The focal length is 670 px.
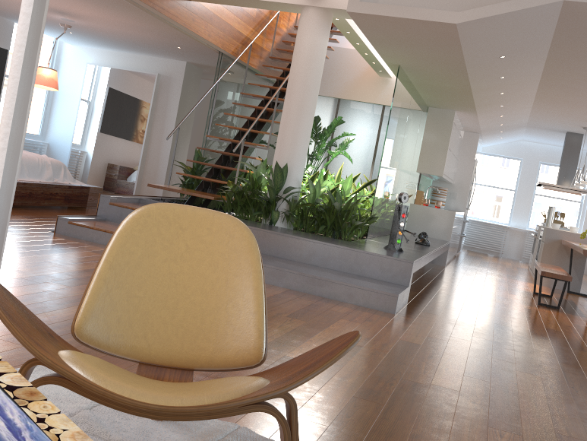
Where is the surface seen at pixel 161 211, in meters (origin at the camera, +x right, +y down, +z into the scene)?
(-0.42, -0.03, 2.16)

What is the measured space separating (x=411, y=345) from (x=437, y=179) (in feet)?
27.7

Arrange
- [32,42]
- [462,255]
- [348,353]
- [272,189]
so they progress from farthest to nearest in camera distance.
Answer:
[462,255]
[272,189]
[348,353]
[32,42]

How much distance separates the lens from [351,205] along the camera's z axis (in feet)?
21.2

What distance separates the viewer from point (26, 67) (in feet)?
9.51

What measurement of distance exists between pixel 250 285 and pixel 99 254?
3578 millimetres

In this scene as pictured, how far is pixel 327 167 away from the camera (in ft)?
36.2

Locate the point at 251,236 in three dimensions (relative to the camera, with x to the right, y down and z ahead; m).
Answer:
(-0.13, 0.05, 2.17)

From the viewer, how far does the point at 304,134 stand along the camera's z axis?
669cm

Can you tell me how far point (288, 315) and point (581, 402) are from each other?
1.79 m

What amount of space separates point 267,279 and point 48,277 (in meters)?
1.82

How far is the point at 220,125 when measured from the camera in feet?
27.3

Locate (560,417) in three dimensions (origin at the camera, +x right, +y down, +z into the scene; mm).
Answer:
(1266, 935, 3222)

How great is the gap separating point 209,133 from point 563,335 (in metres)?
4.66

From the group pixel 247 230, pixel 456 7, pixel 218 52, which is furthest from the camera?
pixel 218 52

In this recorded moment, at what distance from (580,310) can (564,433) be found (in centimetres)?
502

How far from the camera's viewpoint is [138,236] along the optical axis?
2091 mm

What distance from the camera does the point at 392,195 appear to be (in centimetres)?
830

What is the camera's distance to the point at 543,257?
31.7ft

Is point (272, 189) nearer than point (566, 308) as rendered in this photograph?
Yes

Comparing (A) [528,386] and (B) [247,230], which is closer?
(B) [247,230]

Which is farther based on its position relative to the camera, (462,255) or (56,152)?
(462,255)

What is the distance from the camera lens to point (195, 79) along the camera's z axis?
35.9 ft
